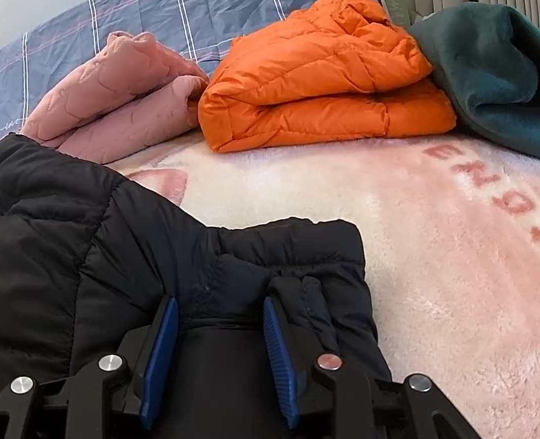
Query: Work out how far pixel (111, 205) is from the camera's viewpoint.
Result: Around 12.5 cm.
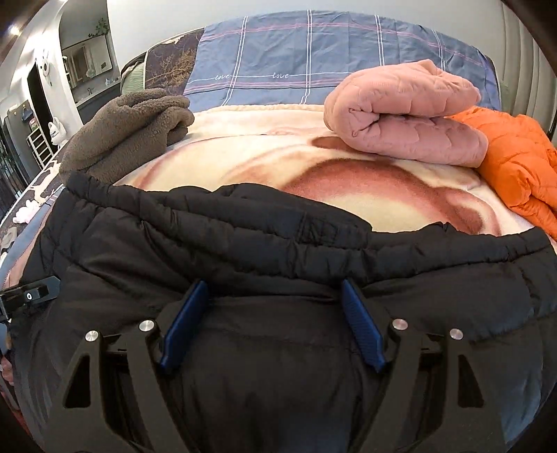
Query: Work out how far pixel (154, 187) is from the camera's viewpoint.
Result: Around 24.2 cm.
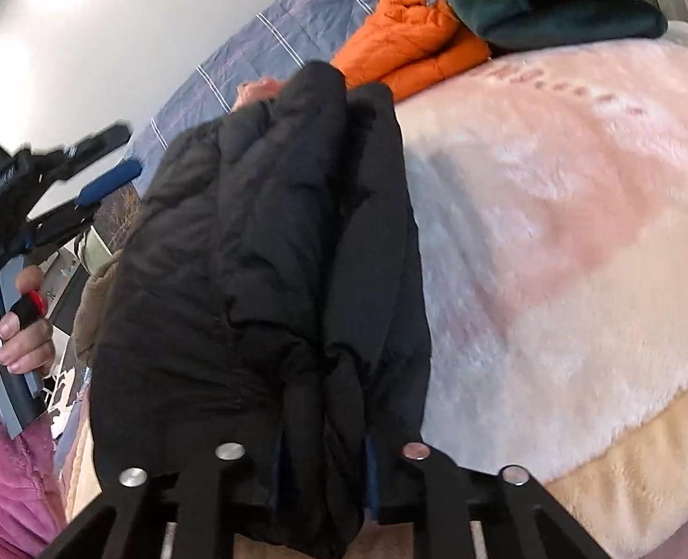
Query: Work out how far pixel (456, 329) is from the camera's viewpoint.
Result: Around 15.5 cm.
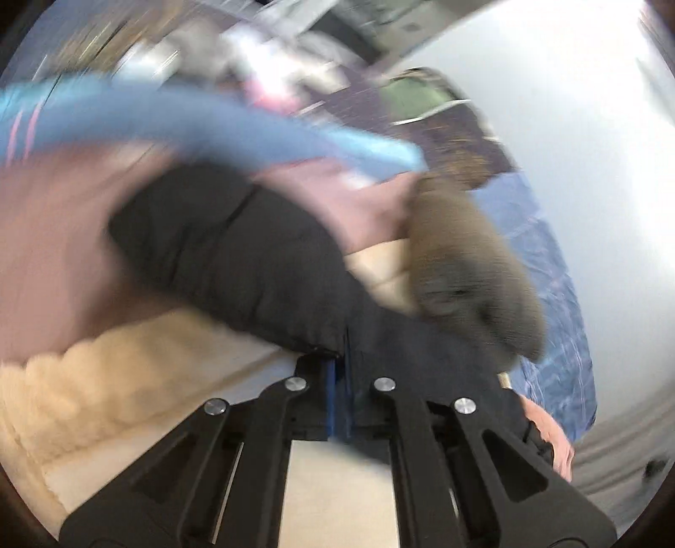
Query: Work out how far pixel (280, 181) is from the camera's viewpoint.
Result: Around 24.2 cm.
